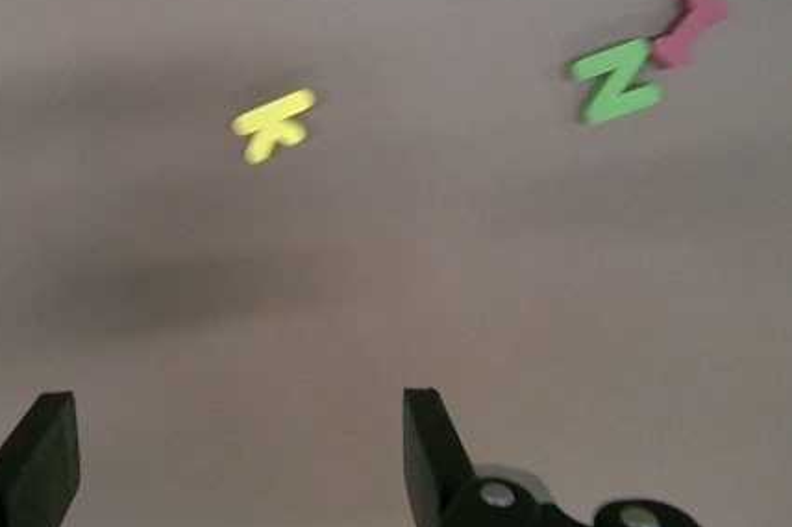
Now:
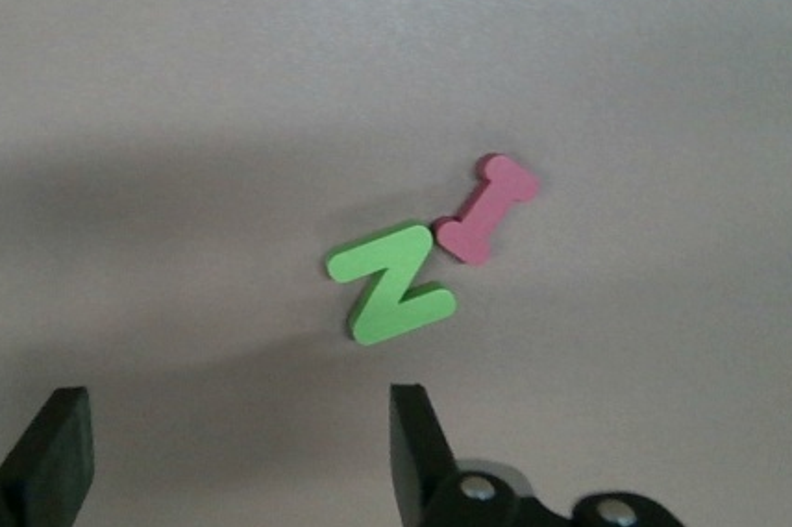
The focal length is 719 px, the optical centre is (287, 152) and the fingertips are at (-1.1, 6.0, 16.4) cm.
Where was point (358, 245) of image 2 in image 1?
[595, 53]
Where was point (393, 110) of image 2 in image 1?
out of view
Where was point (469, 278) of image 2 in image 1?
[670, 78]
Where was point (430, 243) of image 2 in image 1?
[644, 53]
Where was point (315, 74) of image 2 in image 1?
out of view
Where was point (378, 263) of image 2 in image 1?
[606, 67]
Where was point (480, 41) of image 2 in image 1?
out of view
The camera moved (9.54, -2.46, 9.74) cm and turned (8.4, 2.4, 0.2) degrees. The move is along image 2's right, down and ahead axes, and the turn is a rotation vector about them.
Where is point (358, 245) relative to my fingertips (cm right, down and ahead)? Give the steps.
In image 1: (595, 53)
Lens distortion: small
Without the rotation = (595, 53) rotated by (-8.4, -2.4, -0.2) degrees = (557, 159)
Disparity in x = 557 - 358 = 199 px
Pixels from centre = 557 - 287 = 270 px
Depth = (focal length * move right - pixels from centre * move ahead) / disparity = (719 * 9.54 - 270 * 9.74) / 199 = (6859.26 - 2629.8) / 199 = 4229.46 / 199 = 21.3 cm
Right of the camera = (x - centre x) * depth / focal length = (358 - 287) * 21.3 / 719 = 2.1 cm
Down from the camera = (y - centre y) * depth / focal length = (245 - 152) * 21.3 / 719 = 2.8 cm
Offset = (right, down, depth) - fingertips = (2.1, 2.8, 21.3) - (-1.1, 6.0, 16.4) = (3.2, -3.2, 4.9) cm
Would the fingertips close on that exact spot? no
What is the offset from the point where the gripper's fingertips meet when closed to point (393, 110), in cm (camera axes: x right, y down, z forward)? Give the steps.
In image 1: out of view, so can't triangulate
Depth by eye ≈ 21.1 cm
Right of the camera = (x - centre x) * depth / focal length = (393 - 287) * 21.1 / 719 = 3.1 cm
Down from the camera = (y - centre y) * depth / focal length = (110 - 152) * 21.1 / 719 = -1.2 cm
Offset = (right, down, depth) - fingertips = (3.1, -1.2, 21.1) - (-1.1, 6.0, 16.4) = (4.2, -7.2, 4.7) cm
Would the fingertips close on that exact spot? no
